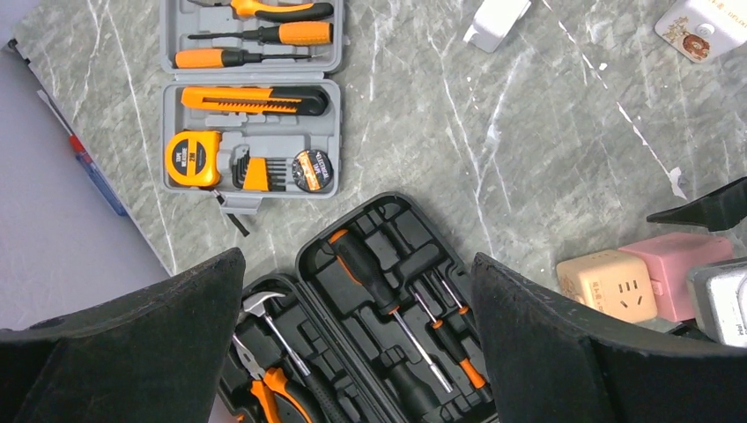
How much farther forward along the tool axis is the pink cube at x=673, y=253 than the fingertips? (in inches)
About 3.7 inches

How much farther forward along the tool axis is the beige cube socket at x=605, y=281 than the fingertips? (in inches)
About 3.2 inches

Please report the left/right offset of the beige cube socket at x=605, y=281 from the gripper. (in inches)
8.1 inches to the right

Where is the pink cube at x=673, y=253 left-right relative to the gripper fingers, and how far? (in inches)
10.1 inches to the right

